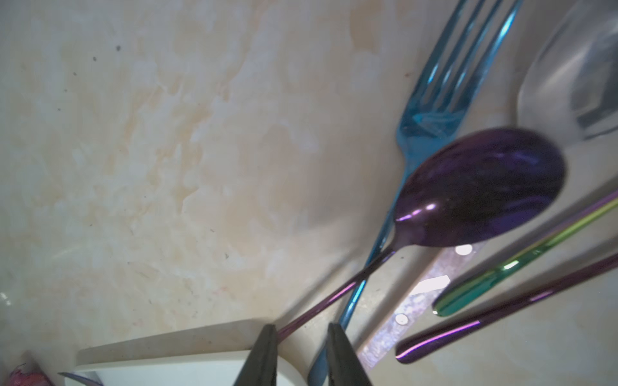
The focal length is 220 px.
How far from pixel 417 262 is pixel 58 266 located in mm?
329

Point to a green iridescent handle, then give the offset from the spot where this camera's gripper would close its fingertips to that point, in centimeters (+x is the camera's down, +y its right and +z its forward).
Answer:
[519,264], offset (-2.3, 9.2, 0.4)

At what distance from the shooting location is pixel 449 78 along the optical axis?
0.294 ft

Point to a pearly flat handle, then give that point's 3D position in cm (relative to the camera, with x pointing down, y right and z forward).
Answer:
(411,301), at (5.2, 5.7, 11.6)

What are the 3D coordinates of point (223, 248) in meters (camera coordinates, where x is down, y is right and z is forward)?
(0.032, -0.056, 0.148)

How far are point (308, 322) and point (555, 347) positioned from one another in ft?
0.407

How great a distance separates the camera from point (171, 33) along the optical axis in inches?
4.82

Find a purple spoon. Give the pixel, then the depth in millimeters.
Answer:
[481, 190], 76 millimeters

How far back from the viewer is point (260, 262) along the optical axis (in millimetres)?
141

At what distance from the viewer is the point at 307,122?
0.111 meters

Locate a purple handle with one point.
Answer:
(502, 310)

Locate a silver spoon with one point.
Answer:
[568,77]

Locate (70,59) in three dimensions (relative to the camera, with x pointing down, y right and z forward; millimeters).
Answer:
(-90, -162, 149)

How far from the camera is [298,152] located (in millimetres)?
117

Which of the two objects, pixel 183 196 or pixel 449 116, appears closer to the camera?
pixel 449 116

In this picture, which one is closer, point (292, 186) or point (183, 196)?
point (292, 186)

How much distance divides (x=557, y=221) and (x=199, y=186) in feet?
0.602

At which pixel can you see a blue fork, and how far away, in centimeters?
[434,110], 9.3 centimeters

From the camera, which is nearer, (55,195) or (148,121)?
(148,121)

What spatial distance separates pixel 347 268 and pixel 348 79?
9.2 cm

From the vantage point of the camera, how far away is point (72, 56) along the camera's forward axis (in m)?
0.148

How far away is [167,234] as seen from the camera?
161 millimetres

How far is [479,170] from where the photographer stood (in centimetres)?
7.5
